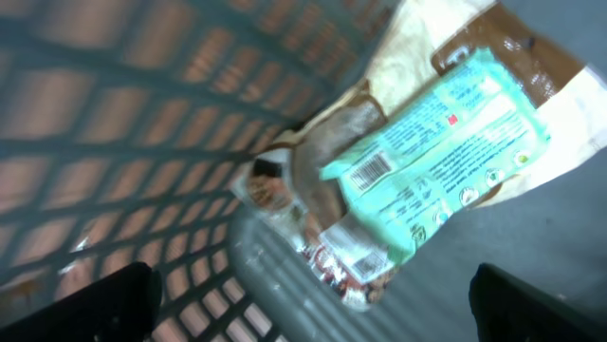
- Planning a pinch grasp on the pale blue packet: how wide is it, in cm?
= 7
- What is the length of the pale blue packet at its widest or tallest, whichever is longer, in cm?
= 13
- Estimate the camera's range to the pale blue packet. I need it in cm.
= 19
